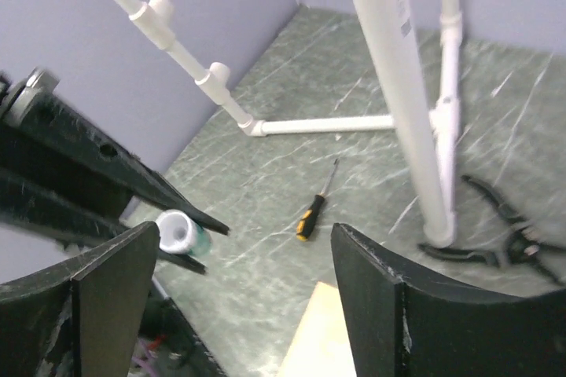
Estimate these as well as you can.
The glue stick — how far ahead of the fingertips along the approach axis in mm? Number only. 14
The glue stick - right of the hand or not? Yes or no? No
The yellow-handled screwdriver closer than 200 mm to the fingertips? Yes or no? No
